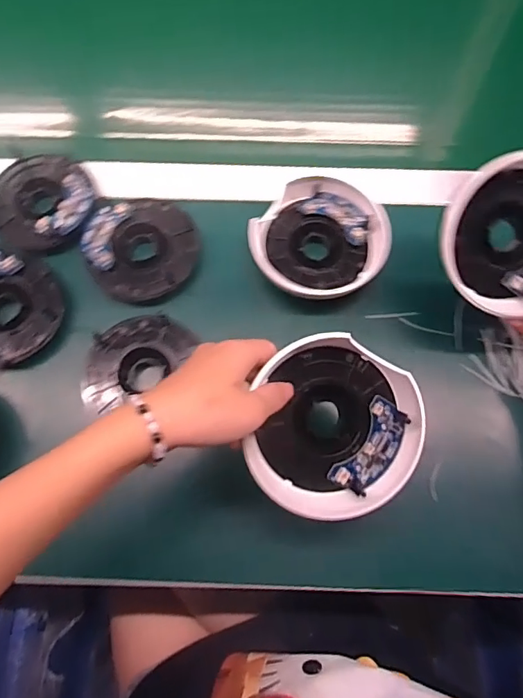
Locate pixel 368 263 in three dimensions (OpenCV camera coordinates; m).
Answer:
(0.097, -0.077, 0.451)

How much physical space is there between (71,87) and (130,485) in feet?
2.846

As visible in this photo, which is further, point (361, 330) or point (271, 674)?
point (361, 330)

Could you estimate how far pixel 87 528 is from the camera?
0.400m

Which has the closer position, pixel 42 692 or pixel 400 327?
pixel 400 327

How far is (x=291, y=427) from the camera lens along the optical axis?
1.108ft

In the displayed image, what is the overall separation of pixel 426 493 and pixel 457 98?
0.804m

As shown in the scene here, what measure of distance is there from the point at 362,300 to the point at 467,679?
2.435 feet

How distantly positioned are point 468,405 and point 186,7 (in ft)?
2.914

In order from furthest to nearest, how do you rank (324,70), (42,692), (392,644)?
(324,70), (42,692), (392,644)

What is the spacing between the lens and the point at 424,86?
0.888 metres

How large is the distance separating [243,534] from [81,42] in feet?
3.072

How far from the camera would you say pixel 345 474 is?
333 mm

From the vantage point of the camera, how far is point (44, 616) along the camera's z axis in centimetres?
56.8

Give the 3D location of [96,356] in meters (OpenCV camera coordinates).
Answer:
(-0.142, 0.006, 0.431)

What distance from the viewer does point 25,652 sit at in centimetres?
53.5

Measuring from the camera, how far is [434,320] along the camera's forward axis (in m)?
0.455

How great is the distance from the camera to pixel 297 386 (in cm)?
33.7

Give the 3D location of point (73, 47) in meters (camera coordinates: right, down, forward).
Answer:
(-0.350, -0.562, 0.930)

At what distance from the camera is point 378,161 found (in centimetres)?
51.2

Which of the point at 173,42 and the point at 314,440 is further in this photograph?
the point at 173,42

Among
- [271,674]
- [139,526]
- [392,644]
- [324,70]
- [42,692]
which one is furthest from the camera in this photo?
[324,70]

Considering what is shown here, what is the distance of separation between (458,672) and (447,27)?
107.3 cm
